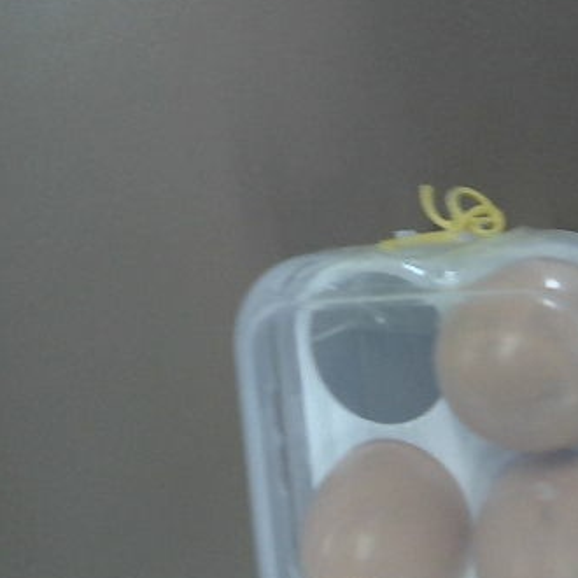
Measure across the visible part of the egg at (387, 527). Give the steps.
True size: about 4.1 cm
Endpoints: (307, 515), (468, 539)
Size in the image = sqrt((468 - 307)^2 + (539 - 515)^2) = 163 px
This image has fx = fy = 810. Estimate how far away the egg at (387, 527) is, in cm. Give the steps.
Depth = focal length * true size / size in the image = 810 * 4.1 / 163 = 20.4 cm
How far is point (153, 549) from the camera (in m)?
0.31
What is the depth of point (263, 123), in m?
0.28
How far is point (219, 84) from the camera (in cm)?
29.3
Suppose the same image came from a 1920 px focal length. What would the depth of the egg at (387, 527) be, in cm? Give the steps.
Depth = focal length * true size / size in the image = 1920 * 4.1 / 163 = 48.3 cm
